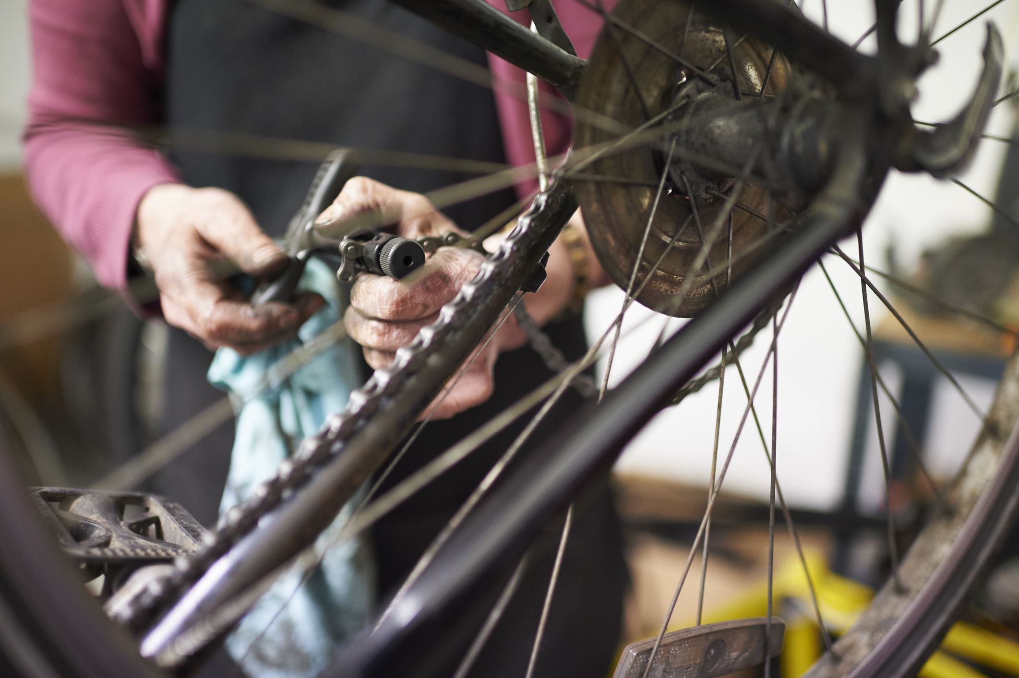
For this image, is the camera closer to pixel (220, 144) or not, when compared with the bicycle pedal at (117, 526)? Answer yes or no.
No.

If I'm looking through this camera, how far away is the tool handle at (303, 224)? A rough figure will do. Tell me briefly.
The camera is separated from the tool handle at (303, 224) by 58 cm.

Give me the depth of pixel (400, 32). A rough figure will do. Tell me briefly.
From the lens, pixel (400, 32) is about 77 cm away.

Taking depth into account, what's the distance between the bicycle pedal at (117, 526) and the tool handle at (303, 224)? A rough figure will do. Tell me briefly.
The distance from the bicycle pedal at (117, 526) to the tool handle at (303, 224) is 20 cm.

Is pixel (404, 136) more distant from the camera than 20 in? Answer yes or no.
Yes.

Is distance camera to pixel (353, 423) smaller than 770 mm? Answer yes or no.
Yes.

